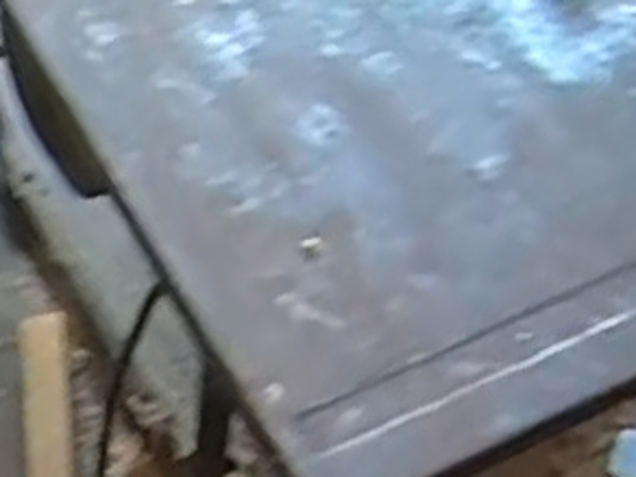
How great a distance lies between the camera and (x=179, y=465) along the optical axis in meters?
0.57

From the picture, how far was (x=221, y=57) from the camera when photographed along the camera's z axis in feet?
1.61

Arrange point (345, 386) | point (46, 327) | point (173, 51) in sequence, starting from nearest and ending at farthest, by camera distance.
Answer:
point (345, 386) → point (173, 51) → point (46, 327)

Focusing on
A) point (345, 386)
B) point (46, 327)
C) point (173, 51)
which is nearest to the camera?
point (345, 386)

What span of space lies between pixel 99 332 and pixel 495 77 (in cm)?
27.6

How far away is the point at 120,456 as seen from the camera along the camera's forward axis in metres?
0.64

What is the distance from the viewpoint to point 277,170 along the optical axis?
18.13 inches

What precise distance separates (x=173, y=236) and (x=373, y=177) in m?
0.07

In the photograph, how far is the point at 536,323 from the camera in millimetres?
435

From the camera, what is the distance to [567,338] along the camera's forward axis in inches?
17.09

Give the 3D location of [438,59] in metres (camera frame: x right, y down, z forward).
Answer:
(0.046, -0.069, 0.502)

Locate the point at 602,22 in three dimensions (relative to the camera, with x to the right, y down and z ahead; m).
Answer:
(0.111, -0.085, 0.519)

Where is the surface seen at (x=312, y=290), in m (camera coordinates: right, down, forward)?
(-0.002, 0.017, 0.433)

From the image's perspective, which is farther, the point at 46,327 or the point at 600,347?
the point at 46,327

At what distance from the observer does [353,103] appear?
0.48m

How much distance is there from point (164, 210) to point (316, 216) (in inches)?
2.10

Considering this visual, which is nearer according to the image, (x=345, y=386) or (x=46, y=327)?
(x=345, y=386)

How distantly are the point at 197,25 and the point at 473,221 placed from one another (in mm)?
135

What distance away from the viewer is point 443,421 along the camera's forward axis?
0.41 m

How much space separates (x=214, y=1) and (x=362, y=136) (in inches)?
3.50

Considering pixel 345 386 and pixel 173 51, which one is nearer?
pixel 345 386

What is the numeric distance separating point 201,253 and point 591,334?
0.434ft

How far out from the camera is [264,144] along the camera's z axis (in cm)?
46.8
